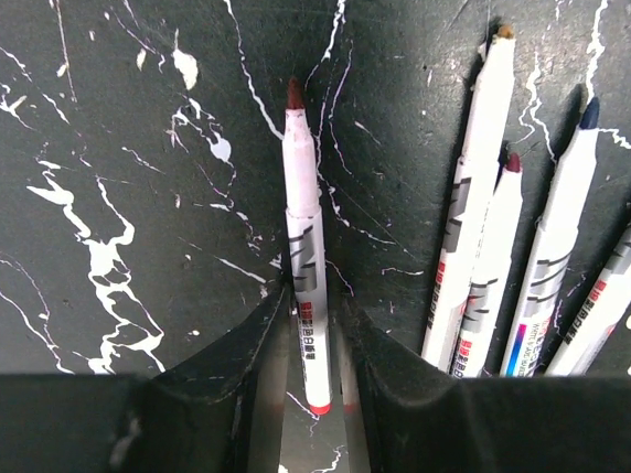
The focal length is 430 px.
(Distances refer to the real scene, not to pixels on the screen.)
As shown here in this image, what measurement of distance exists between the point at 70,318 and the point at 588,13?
0.624 ft

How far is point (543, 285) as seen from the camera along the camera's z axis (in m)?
0.125

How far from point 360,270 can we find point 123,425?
112mm

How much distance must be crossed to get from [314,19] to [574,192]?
76 mm

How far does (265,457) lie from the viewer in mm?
83

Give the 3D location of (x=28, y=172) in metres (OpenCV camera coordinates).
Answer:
(-0.085, -0.019, 0.128)

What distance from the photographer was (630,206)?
4.62 inches

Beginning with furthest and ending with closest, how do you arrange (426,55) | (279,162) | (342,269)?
(342,269), (279,162), (426,55)

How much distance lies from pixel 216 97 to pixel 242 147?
0.014m

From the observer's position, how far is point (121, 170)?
12.4 cm

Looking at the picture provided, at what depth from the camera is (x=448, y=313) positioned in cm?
13.6

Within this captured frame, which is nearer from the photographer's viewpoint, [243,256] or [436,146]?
[436,146]

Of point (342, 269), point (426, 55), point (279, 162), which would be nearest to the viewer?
point (426, 55)

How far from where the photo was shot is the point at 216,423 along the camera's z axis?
4.8 centimetres

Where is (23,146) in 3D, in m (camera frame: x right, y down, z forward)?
(-0.083, -0.026, 0.122)

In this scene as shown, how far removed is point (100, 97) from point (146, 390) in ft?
0.325

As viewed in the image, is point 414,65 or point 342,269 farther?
point 342,269

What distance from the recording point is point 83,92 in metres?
0.111

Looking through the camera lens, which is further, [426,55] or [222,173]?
[222,173]

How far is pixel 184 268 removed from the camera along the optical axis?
14.6 centimetres

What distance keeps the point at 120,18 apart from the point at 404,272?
0.104 metres

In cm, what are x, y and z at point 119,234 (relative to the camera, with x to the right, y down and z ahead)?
(-6.3, -0.1, 14.0)

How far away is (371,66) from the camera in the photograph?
101 millimetres
